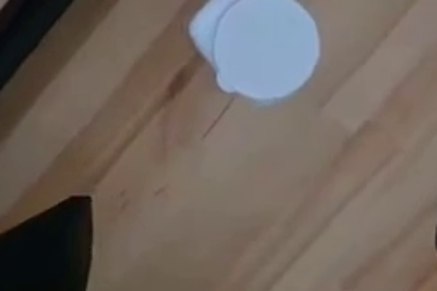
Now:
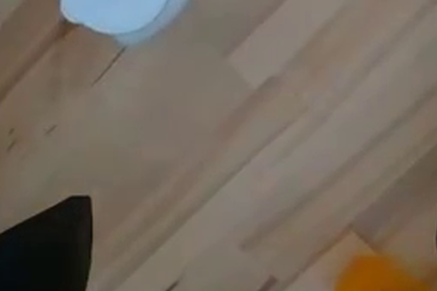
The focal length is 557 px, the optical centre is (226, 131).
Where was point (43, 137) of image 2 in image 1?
[153, 198]
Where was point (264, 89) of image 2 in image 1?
[359, 134]
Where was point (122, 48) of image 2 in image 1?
[226, 107]
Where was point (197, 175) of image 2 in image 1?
[300, 221]
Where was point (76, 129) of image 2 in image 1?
[184, 187]
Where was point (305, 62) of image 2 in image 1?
[396, 105]
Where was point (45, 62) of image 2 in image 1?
[153, 126]
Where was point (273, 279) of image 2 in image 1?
out of view
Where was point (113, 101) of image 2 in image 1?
[219, 158]
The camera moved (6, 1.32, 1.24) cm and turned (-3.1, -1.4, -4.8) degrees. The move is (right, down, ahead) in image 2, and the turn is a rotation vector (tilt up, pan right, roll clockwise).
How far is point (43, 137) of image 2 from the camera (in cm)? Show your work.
Same point in image 1: (153, 198)
Lens distortion: small
Without the rotation = (153, 198) rotated by (3.1, 1.4, 4.8) degrees = (163, 162)
Shift in x = 163 − 43 = 120 px
Pixels from centre = 163 − 226 = -63 px
Depth = (focal length × move right − pixels from centre × move ahead) / shift = (557 × 6 − (-63) × 1.24) / 120 = (3342 − (-78.12)) / 120 = 3420.12 / 120 = 28.5 cm
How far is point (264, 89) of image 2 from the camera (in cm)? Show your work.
Same point in image 1: (359, 134)
Lens distortion: small
Without the rotation = (359, 134) rotated by (3.1, 1.4, 4.8) degrees = (374, 116)
Shift in x = 374 − 264 = 110 px
Pixels from centre = 374 − 226 = 148 px
Depth = (focal length × move right − pixels from centre × move ahead) / shift = (557 × 6 − 148 × 1.24) / 110 = (3342 − 183.52) / 110 = 3158.48 / 110 = 28.7 cm
